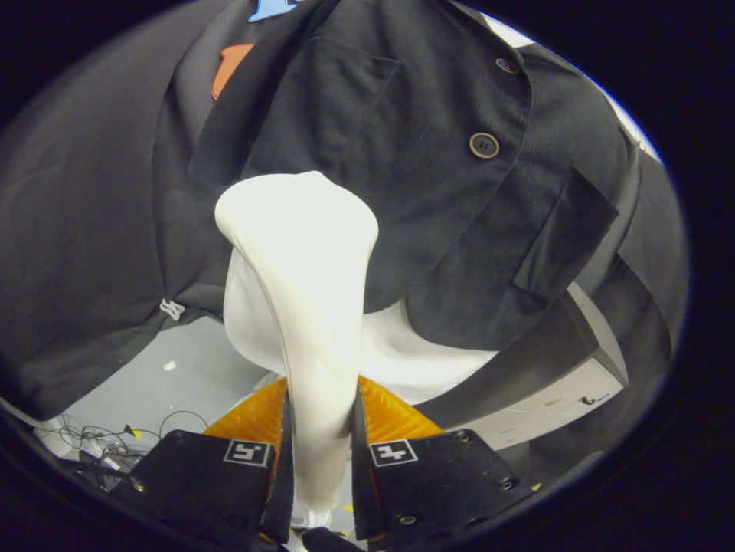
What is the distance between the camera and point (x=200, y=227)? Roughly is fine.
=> Estimated at 0.35 m.
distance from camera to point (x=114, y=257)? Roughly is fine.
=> 0.25 m or so.
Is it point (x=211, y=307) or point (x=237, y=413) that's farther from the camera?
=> Point (x=211, y=307), it's more distant.
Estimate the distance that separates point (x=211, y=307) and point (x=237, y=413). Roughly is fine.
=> About 0.45 m, straight-line.
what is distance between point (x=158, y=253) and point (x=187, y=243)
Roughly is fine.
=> The distance is about 0.06 m.
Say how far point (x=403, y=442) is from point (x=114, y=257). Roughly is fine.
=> It comes to 0.47 m.
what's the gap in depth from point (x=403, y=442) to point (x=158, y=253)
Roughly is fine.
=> The gap is 0.25 m.
